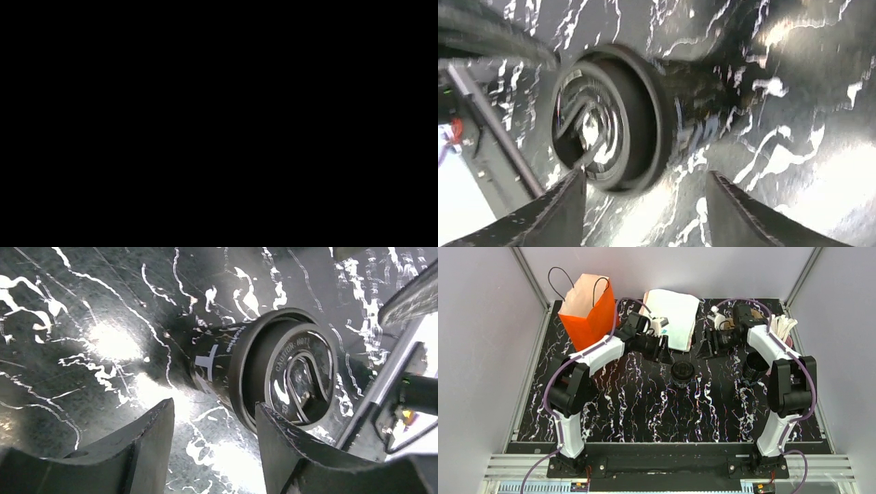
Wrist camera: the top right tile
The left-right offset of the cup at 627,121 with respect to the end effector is 9 mm left.
